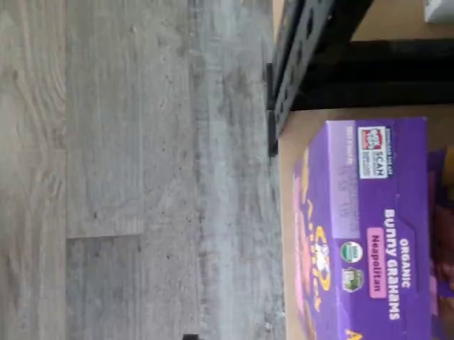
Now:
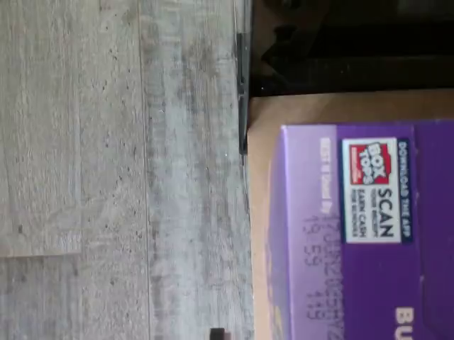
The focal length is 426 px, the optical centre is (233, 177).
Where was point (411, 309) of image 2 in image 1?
[393, 210]
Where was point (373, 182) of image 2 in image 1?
[373, 148]
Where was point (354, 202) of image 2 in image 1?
[364, 158]
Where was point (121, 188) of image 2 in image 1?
[175, 183]
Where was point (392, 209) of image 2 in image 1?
[383, 161]
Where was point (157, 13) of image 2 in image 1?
[203, 47]
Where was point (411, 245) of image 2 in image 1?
[392, 179]
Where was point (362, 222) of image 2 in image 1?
[368, 168]
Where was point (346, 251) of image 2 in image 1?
[360, 182]
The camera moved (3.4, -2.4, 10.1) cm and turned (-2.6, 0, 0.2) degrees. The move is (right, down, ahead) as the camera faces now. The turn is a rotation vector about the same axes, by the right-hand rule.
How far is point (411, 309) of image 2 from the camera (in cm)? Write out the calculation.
In image 1: (393, 210)
Lens distortion: small
Corrected for the turn = (393, 210) rotated by (2.6, 0, -0.2) degrees = (393, 190)
Disparity in y = 190 − 309 = -119 px
Pixels from centre = 190 − 177 = 13 px
Depth = (focal length × move down − pixels from centre × move ahead) ÷ disparity = (426 × (-2.4) − 13 × 10.1) ÷ (-119) = (-1022.4 − 131.3) ÷ (-119) = -1153.7 ÷ (-119) = 9.7 cm
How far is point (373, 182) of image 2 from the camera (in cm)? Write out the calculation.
In image 1: (373, 148)
Lens distortion: small
Corrected for the turn = (373, 148) rotated by (2.6, 0, -0.2) degrees = (373, 128)
Disparity in y = 128 − 182 = -54 px
Pixels from centre = 128 − 177 = -49 px
Depth = (focal length × move down − pixels from centre × move ahead) ÷ disparity = (426 × (-2.4) − (-49) × 10.1) ÷ (-54) = (-1022.4 − (-494.9)) ÷ (-54) = -527.5 ÷ (-54) = 9.8 cm
